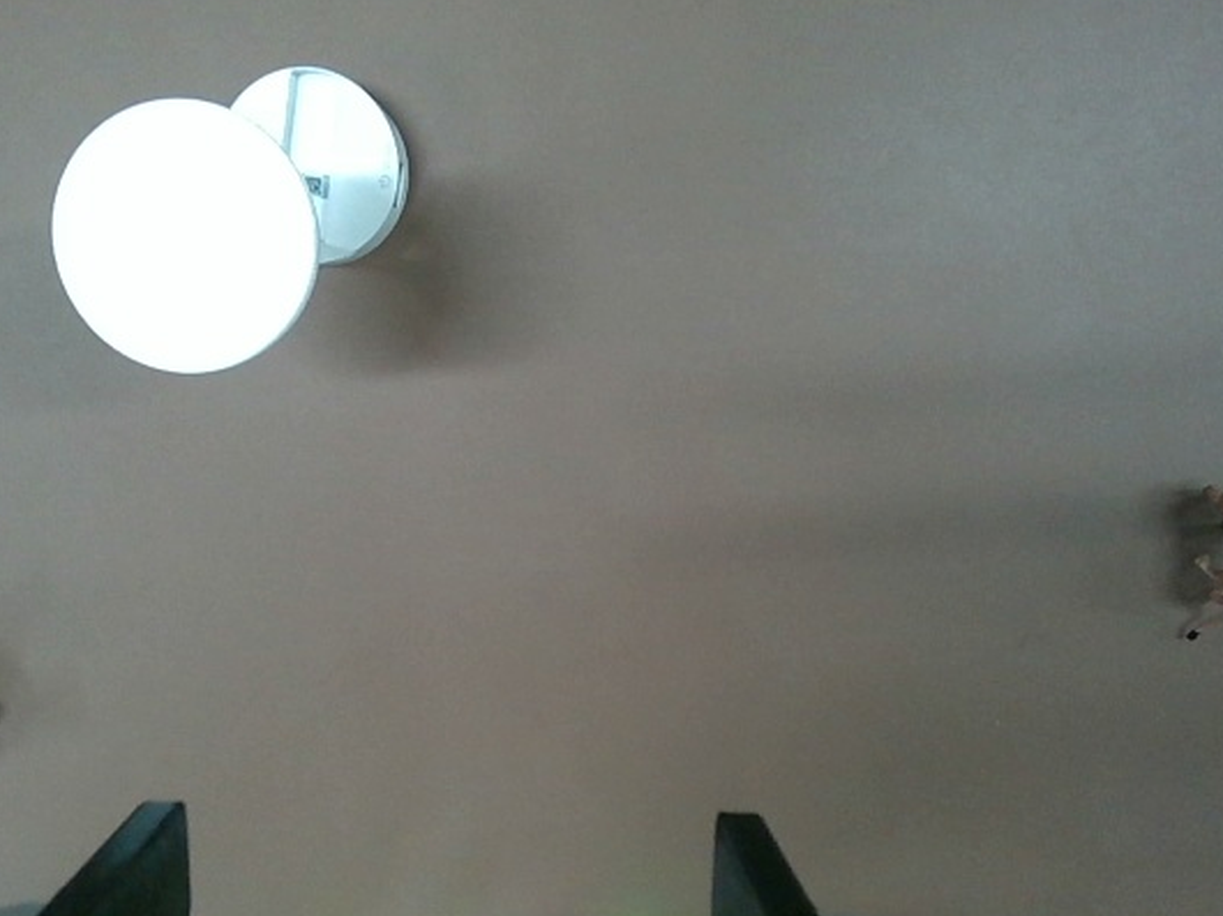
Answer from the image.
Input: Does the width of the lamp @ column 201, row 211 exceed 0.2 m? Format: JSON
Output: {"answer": false}
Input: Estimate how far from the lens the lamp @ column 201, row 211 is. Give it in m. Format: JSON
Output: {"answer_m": 0.392}
